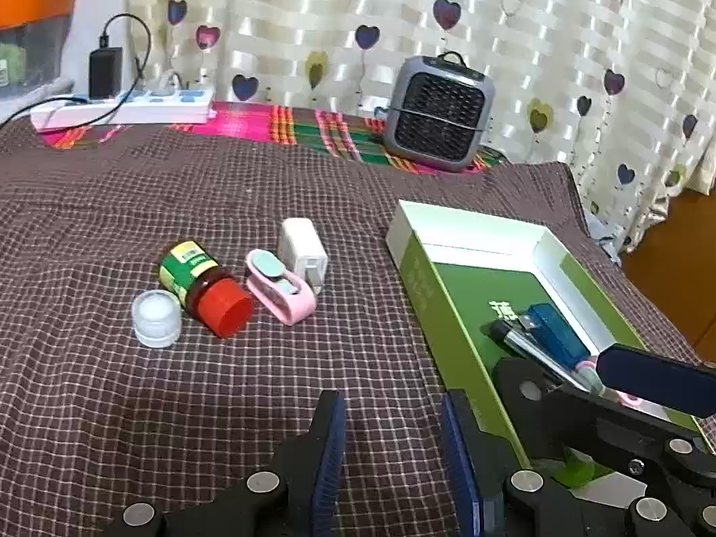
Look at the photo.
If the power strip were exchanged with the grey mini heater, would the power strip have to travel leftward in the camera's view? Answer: no
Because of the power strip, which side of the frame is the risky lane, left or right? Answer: left
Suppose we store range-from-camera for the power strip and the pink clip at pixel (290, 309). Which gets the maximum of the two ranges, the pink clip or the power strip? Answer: the power strip
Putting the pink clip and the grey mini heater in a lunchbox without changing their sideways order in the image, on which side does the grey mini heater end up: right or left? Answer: right
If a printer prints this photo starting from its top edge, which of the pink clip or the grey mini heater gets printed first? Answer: the grey mini heater
